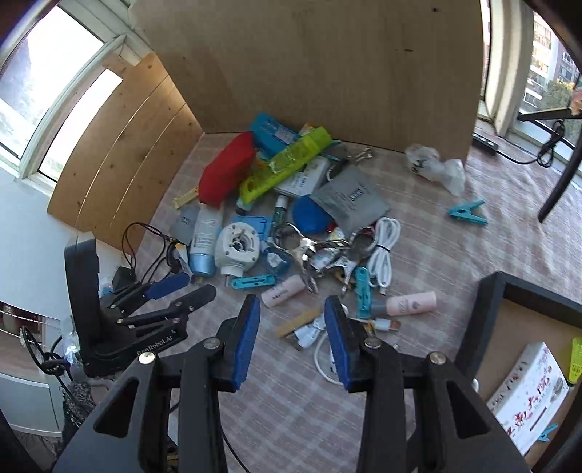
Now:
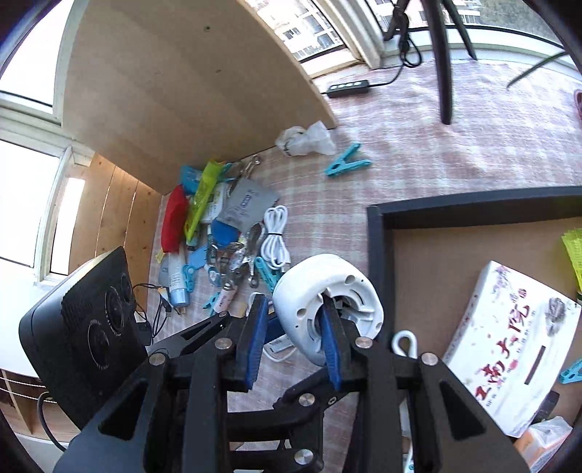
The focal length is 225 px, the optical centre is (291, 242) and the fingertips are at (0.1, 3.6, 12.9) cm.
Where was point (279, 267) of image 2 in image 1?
[381, 286]
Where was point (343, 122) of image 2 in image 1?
[469, 170]
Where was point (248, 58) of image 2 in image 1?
[447, 65]
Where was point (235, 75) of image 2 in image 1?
[419, 66]
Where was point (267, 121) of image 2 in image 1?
[409, 127]
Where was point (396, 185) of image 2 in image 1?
[498, 253]
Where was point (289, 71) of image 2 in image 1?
[470, 104]
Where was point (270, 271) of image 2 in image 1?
[369, 287]
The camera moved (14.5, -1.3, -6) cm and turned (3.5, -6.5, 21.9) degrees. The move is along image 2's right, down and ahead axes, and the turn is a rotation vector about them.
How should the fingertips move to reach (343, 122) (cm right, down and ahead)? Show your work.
Match in image 1: (469, 170)
Lens distortion: too large to triangulate
Depth by eye ≈ 26.5 cm
Right of the camera ≈ 6.9 cm
Down from the camera ≈ -16.1 cm
Offset = (right, down, depth) - fingertips = (6.9, -16.1, 26.5) - (0.1, 3.6, 12.9) = (6.8, -19.7, 13.6) cm
Would closing now pinch that exact spot? no
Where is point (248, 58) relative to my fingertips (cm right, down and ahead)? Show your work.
Match in image 1: (447, 65)
Lens distortion: too large to triangulate
Depth by eye ≈ 18.7 cm
Right of the camera ≈ -4.9 cm
Down from the camera ≈ -20.8 cm
Offset = (right, down, depth) - fingertips = (-4.9, -20.8, 18.7) - (0.1, 3.6, 12.9) = (-5.0, -24.4, 5.8) cm
Would closing now pinch that exact spot? no
